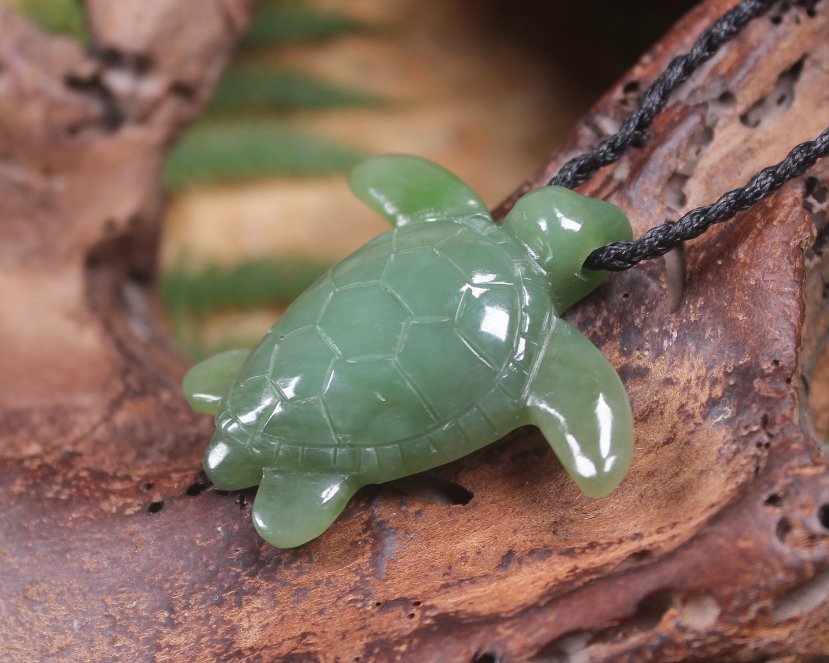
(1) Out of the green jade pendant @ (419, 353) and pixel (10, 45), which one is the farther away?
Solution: pixel (10, 45)
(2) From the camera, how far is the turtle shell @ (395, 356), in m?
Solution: ~0.078 meters
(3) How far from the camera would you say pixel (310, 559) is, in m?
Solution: ~0.080 meters
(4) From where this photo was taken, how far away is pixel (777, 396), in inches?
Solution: ~3.0 inches
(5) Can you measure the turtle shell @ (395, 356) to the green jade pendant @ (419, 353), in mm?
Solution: ~2 millimeters
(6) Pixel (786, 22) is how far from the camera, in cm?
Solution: ~9.0 centimeters
